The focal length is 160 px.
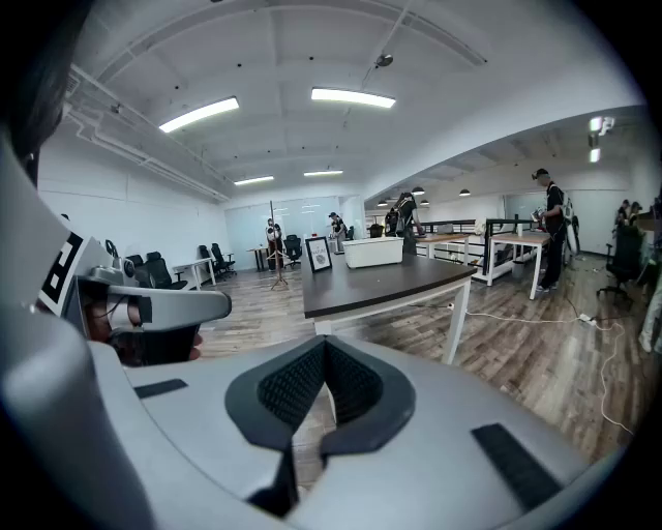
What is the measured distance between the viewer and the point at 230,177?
183.37 inches

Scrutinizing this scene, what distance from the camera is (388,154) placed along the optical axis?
12.355ft

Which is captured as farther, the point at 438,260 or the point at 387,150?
the point at 387,150

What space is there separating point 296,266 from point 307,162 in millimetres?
3644

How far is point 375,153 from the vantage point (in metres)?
4.310

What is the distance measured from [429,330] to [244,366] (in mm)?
1690

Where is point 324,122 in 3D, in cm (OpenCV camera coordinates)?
(-9.1, -330.4, 301.3)

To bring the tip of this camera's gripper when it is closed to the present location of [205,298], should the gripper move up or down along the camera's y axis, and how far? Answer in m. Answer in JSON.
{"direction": "up", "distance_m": 0.021}

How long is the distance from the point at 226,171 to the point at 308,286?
5.944m

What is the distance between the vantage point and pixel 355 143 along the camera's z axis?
3920 millimetres

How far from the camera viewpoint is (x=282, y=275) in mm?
4165

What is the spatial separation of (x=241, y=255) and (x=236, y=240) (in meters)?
0.582

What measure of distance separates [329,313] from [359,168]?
6.422m

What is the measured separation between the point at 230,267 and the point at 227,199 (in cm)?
254.1

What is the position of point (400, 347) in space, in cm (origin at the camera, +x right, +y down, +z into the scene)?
(61.3, 72.6, 115.4)

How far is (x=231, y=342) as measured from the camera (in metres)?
1.431

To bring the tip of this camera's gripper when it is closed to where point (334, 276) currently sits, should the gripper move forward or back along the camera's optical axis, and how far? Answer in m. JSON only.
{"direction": "forward", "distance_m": 0.675}

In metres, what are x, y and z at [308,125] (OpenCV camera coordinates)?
(-0.471, -3.301, 3.099)

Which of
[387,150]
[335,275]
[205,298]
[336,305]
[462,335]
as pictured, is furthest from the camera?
[387,150]

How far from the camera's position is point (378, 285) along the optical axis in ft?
1.908

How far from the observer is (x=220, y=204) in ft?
16.868

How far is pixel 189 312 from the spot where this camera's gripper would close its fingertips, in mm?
107

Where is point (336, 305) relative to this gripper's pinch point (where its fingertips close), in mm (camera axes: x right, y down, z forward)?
(32, 80, 350)

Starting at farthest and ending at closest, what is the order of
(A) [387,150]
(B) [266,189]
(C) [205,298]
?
1. (B) [266,189]
2. (A) [387,150]
3. (C) [205,298]

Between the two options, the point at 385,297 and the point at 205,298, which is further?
the point at 385,297

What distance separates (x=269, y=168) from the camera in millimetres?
4916
